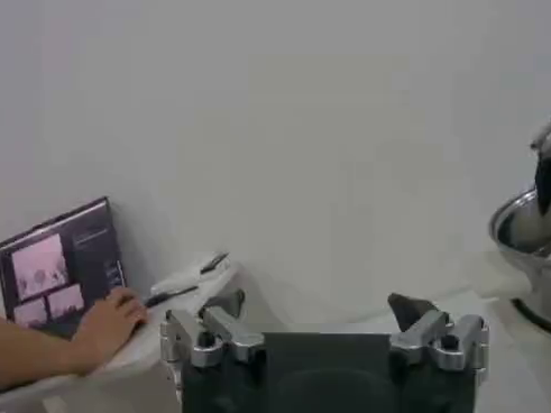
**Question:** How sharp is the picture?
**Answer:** The picture is rather soft and slightly blurry, with little fine detail.

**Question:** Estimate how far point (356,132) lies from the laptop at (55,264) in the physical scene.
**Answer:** 28.6 in.

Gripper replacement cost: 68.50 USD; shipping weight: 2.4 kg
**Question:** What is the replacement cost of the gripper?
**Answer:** The gripper's replacement cost is 68.50 USD.

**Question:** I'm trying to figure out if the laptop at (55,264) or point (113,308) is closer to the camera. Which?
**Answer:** Point (113,308).

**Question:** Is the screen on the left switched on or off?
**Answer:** Switched on

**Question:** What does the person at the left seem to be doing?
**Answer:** They seem to be using a computer, with a hand resting in front of its screen.

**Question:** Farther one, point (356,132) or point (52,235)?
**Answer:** Point (52,235).

